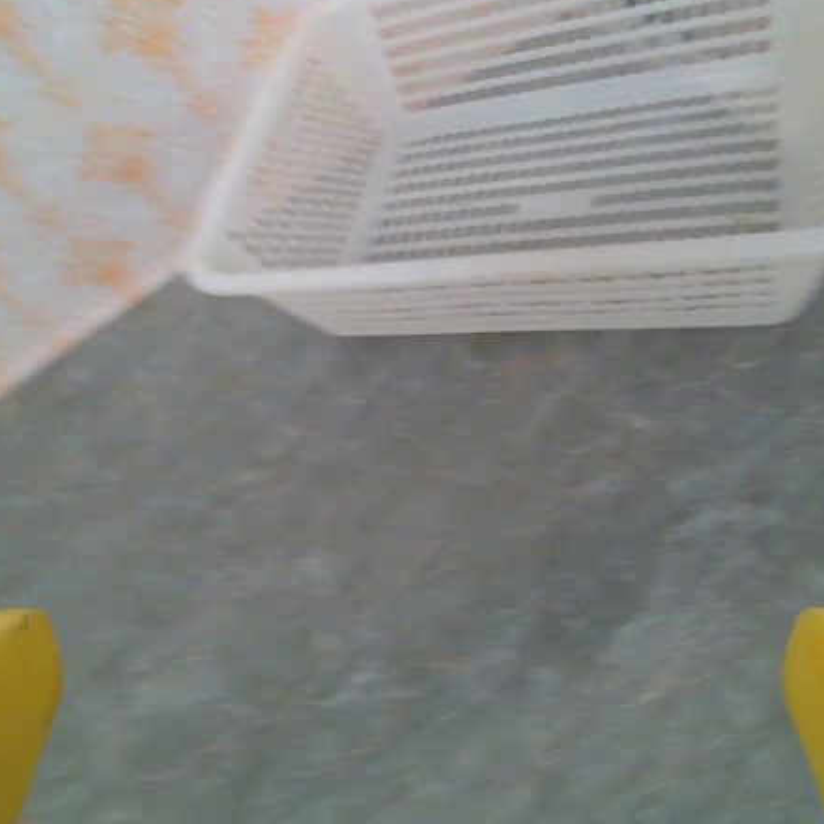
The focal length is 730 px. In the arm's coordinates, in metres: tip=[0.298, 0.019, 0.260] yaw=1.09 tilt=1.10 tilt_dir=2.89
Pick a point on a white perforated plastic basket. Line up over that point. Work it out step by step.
White perforated plastic basket: at (628, 127)
Where the gripper would land: (682, 791)
Offset right in the picture ~ 0.039 m, ignoring height (the point only appears left of the landing spot because of the viewpoint)
Offset up in the picture ~ 0.375 m
Picture right, in the arm's axes = (cos(yaw), sin(yaw)) = (cos(1.09), sin(1.09)) = (0.462, 0.887)
Picture up, in the arm's axes = (-sin(yaw), cos(yaw)) = (-0.887, 0.462)
Move = offset right * picture right + offset up * picture up = 0.039 * (0.462, 0.887) + 0.375 * (-0.887, 0.462) = (-0.315, 0.208) m
New position = tip + move = (0.298, 0.019) + (-0.315, 0.208) = (-0.017, 0.227) m
Length of the move = sqrt((-0.315)**2 + 0.208**2) = 0.377 m
Lined up before moving (within 0.02 m)? 0.377 >= 0.02, so no
